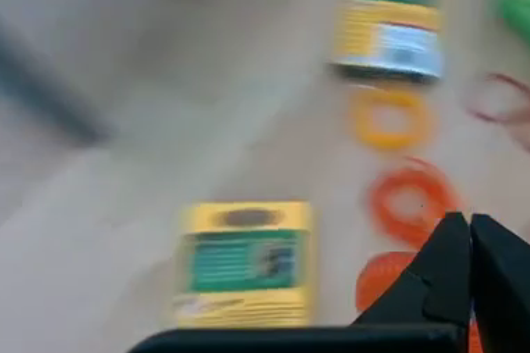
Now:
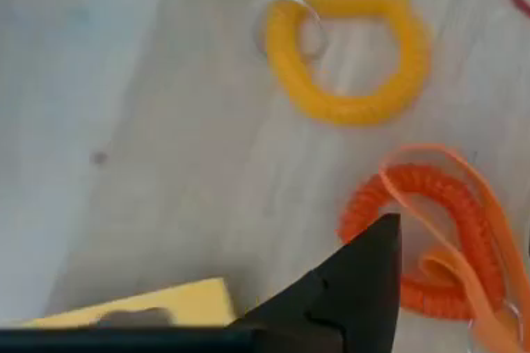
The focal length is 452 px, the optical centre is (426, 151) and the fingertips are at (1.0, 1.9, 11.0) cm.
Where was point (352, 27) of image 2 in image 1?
[392, 108]
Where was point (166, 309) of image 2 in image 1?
[275, 210]
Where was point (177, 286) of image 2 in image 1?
[284, 200]
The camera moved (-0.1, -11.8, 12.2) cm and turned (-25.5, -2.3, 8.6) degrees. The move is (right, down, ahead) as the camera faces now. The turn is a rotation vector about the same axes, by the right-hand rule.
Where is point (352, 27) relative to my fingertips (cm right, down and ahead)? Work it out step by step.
In image 1: (392, 108)
Lens distortion: small
Without the rotation = (392, 108) rotated by (25.5, 2.3, -8.6) degrees = (383, -113)
Disparity in y = -113 - 27 = -140 px
Pixels from centre = -113 - 151 = -264 px
Depth = (focal length × move down - pixels from centre × move ahead) / disparity = (452 × (-11.8) - (-264) × 12.2) / (-140) = (-5333.6 - (-3220.8)) / (-140) = -2112.8 / (-140) = 15.1 cm
Right of the camera = (x - centre x) × depth / focal length = (352 - 426) × 15.1 / 452 = -2.5 cm
Down from the camera = (y - centre y) × depth / focal length = (27 - 151) × 15.1 / 452 = -4.1 cm
Offset = (right, down, depth) - fingertips = (-2.5, -4.1, 15.1) - (1.0, 1.9, 11.0) = (-3.5, -6.0, 4.1) cm
Is that point where the fingertips would close? no
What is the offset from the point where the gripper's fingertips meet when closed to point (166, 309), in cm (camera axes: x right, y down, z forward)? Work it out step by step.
In image 1: (275, 210)
Lens distortion: small
Without the rotation = (275, 210) rotated by (25.5, 2.3, -8.6) degrees = (286, 27)
Disparity in y = 27 - 309 = -282 px
Pixels from centre = 27 - 151 = -124 px
Depth = (focal length × move down - pixels from centre × move ahead) / disparity = (452 × (-11.8) - (-124) × 12.2) / (-282) = (-5333.6 - (-1512.8)) / (-282) = -3820.8 / (-282) = 13.5 cm
Right of the camera ≈ -7.9 cm
Down from the camera ≈ 4.8 cm
Offset = (right, down, depth) - fingertips = (-7.9, 4.8, 13.5) - (1.0, 1.9, 11.0) = (-8.9, 2.9, 2.5) cm
Is that point where the fingertips would close? no
